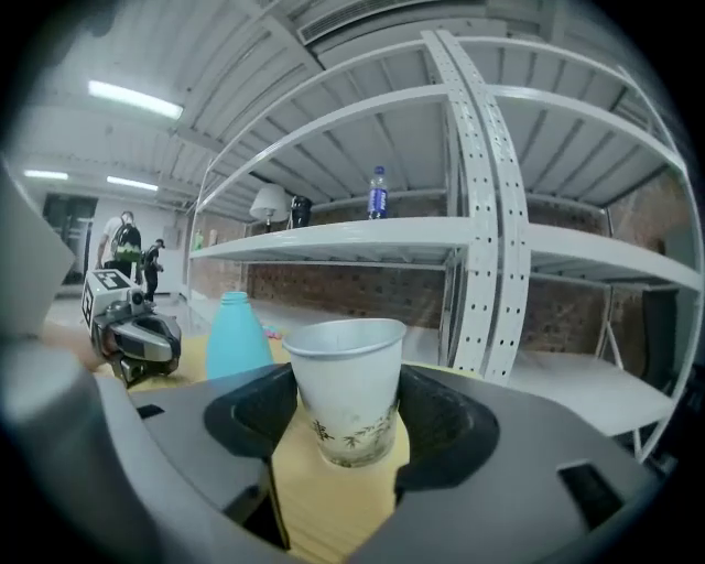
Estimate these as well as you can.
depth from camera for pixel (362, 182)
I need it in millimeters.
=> It's about 829 mm away.
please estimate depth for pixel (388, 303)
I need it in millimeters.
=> 970 mm from the camera.
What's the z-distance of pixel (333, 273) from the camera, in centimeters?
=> Somewhere near 115.8 cm.
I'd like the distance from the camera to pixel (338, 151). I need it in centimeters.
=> 59.0 cm, roughly.
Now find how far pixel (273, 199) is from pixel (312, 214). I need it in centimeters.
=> Straight line: 49.5 cm.
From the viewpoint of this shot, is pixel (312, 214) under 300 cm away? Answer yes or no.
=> yes
